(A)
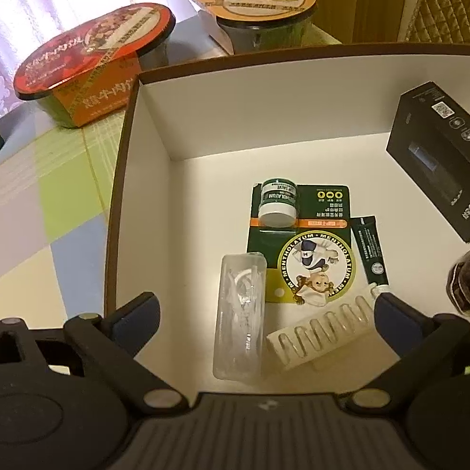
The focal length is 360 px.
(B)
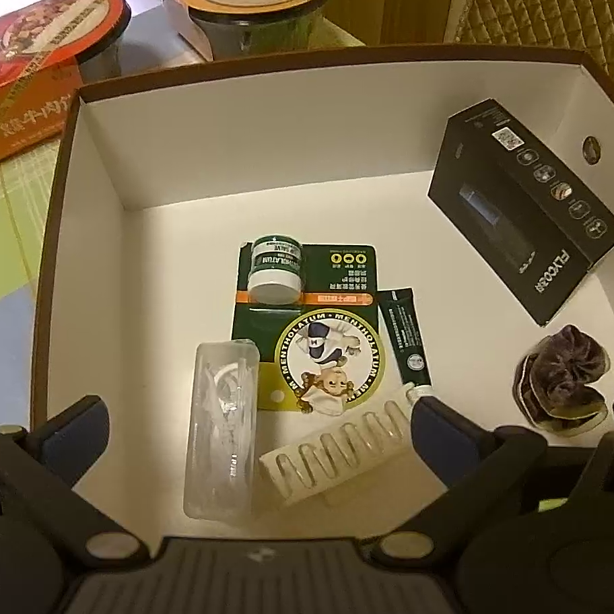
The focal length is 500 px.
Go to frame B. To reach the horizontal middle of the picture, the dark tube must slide left.
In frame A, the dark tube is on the right.
